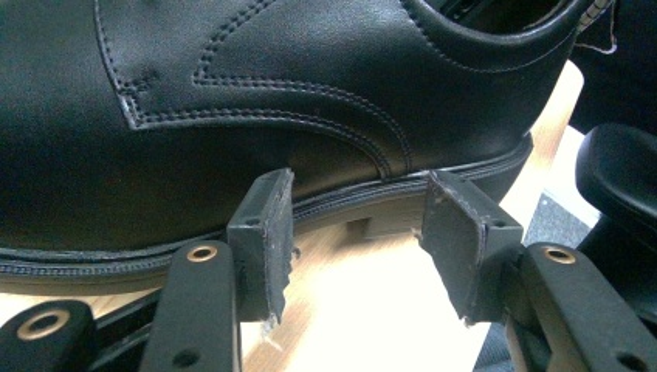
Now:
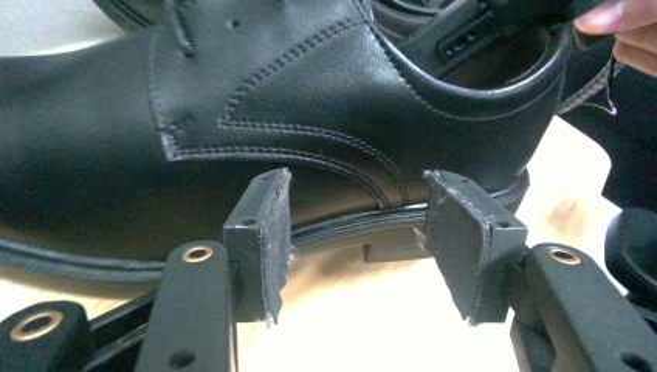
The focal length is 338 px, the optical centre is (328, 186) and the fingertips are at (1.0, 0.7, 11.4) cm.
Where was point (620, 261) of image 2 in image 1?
[591, 179]
